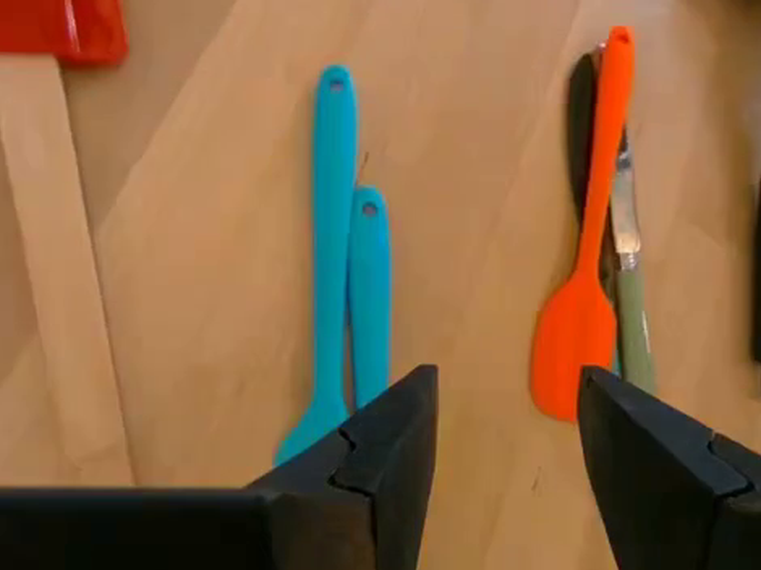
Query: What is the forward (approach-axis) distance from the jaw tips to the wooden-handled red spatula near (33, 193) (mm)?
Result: 78 mm
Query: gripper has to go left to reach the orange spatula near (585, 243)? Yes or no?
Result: No
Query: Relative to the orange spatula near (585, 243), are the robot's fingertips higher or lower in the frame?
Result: Lower
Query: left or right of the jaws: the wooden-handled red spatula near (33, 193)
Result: Left
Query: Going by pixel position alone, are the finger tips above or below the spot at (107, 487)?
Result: Above
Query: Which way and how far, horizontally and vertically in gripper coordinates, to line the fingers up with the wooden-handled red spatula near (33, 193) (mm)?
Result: 153 mm left and 28 mm up
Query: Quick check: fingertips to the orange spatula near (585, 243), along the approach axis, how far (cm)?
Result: 15.4 cm
